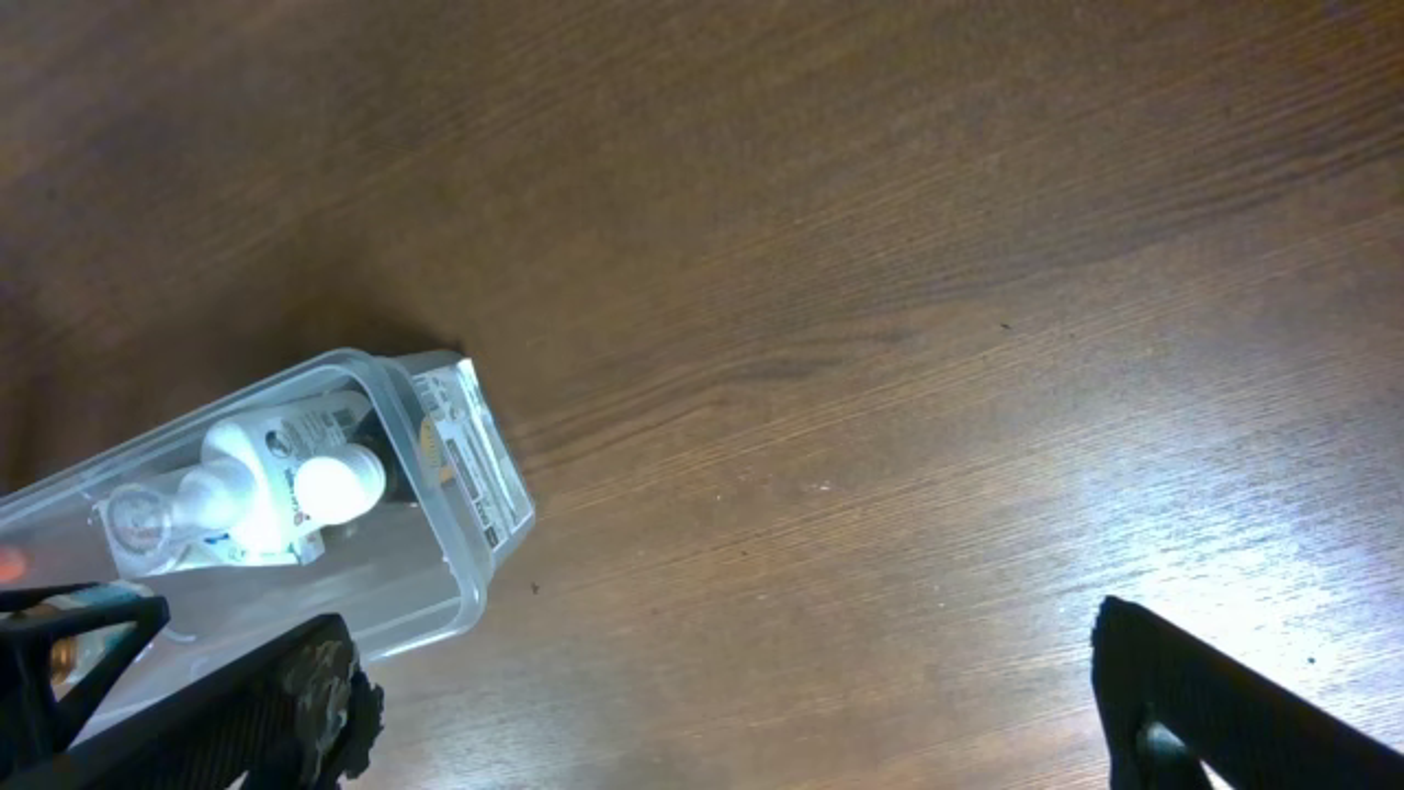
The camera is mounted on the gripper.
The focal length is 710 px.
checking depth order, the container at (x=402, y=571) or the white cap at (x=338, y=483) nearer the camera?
The white cap.
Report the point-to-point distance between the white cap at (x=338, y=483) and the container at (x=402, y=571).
16.1 cm.
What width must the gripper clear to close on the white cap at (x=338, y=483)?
3.5 cm.
